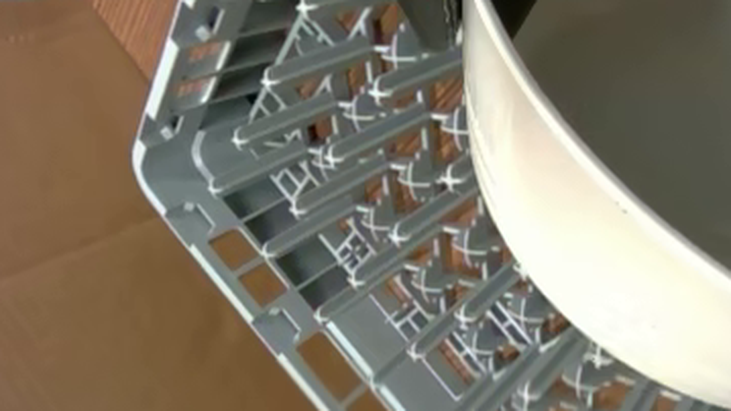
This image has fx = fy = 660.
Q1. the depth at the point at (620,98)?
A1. 12.5cm

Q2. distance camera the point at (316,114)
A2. 42.6cm

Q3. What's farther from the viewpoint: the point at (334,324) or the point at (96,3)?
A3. the point at (96,3)

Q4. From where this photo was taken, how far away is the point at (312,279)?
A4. 46.0cm

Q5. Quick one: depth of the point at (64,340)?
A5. 44.8cm

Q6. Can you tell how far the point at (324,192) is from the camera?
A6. 42.9cm

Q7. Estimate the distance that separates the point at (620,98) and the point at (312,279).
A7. 35.3cm

